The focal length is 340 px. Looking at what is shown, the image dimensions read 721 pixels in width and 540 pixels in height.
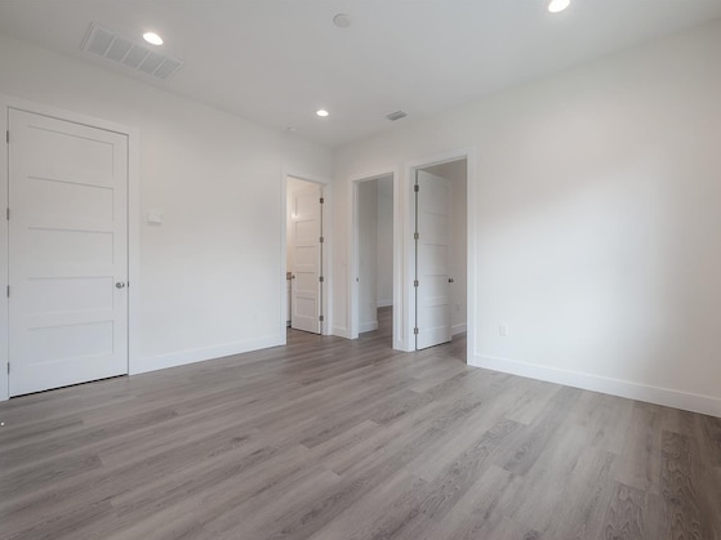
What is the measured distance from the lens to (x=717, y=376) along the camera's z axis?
2.46 meters

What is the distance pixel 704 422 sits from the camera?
2373mm

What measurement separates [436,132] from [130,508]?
13.9ft

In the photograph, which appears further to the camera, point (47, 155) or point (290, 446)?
point (47, 155)

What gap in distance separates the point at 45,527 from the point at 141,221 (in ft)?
9.12

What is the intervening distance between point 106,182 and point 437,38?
3300 mm

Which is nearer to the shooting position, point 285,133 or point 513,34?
point 513,34

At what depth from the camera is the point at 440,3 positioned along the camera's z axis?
7.77ft

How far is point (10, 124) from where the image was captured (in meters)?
2.90

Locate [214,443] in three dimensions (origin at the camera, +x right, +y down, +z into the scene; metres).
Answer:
(-0.91, 1.10, 2.18)

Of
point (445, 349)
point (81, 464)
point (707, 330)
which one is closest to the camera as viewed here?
point (81, 464)

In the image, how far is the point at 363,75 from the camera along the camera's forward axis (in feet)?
10.9

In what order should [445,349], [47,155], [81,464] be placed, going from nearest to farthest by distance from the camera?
[81,464] < [47,155] < [445,349]

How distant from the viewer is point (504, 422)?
2.43 m

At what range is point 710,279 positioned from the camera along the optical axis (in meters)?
2.49

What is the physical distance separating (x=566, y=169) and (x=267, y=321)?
3898mm

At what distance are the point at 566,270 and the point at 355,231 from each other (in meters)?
2.97

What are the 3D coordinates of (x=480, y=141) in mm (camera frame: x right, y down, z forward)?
(1324, -1420, 3718)

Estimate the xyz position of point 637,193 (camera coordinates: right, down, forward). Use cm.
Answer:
(230, -63, 276)

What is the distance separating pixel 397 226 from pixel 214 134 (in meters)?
2.49

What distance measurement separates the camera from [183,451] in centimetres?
210

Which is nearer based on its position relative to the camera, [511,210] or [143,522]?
[143,522]

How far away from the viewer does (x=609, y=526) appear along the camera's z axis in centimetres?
145
